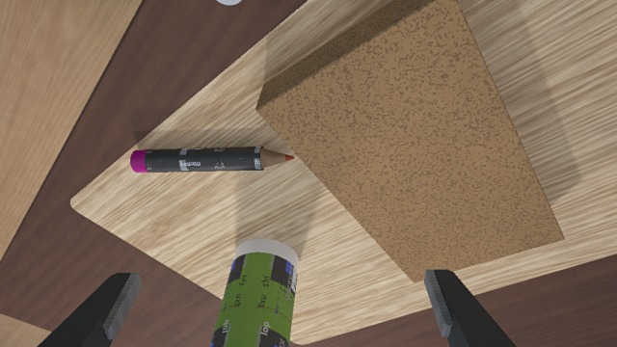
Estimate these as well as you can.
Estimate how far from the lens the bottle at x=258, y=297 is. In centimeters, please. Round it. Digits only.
30
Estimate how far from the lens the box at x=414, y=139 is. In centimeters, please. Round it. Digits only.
22
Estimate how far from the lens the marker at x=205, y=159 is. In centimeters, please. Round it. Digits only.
27
